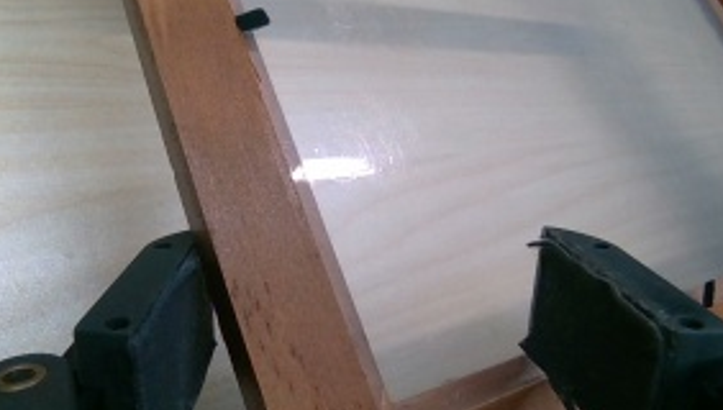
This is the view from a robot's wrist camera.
distance to the surface at (106,6) minus distance to the surface at (96,165) (millimeters):
30
the surface at (196,32) camera range (millimeters):
94
camera range to the surface at (432,196) (millimeters):
187
